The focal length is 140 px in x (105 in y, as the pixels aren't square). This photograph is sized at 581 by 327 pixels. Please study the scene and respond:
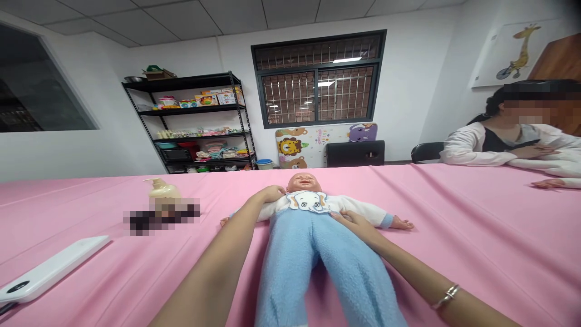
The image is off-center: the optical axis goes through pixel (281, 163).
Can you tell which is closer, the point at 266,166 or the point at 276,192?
the point at 276,192

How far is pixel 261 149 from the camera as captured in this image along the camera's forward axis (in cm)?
239.7

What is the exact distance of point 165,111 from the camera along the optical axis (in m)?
2.12

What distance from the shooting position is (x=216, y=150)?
2360 mm

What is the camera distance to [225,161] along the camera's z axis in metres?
2.38

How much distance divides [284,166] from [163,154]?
2.14m

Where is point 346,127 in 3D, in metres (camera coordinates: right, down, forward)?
(1.038, -0.756, 2.303)

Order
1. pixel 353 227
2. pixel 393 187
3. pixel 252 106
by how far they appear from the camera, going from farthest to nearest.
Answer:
pixel 252 106, pixel 393 187, pixel 353 227

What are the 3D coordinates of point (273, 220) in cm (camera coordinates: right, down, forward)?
(-1.9, 18.9, 36.1)

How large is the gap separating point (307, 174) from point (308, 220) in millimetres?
224

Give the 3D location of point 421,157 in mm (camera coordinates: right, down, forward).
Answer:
(1166, -61, 1204)

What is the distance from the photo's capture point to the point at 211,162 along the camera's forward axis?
245.0cm

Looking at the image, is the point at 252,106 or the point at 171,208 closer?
the point at 171,208

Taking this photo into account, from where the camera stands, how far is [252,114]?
2.19m

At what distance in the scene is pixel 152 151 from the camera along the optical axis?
2.40m

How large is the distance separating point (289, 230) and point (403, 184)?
0.55 m

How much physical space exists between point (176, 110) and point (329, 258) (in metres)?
2.74

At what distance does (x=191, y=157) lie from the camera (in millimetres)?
2497

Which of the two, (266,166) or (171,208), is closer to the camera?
(171,208)

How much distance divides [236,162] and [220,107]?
1.06 meters

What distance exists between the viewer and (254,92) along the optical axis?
2091 mm

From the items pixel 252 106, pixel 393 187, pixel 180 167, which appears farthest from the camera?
pixel 180 167

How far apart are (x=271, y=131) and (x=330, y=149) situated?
1045mm
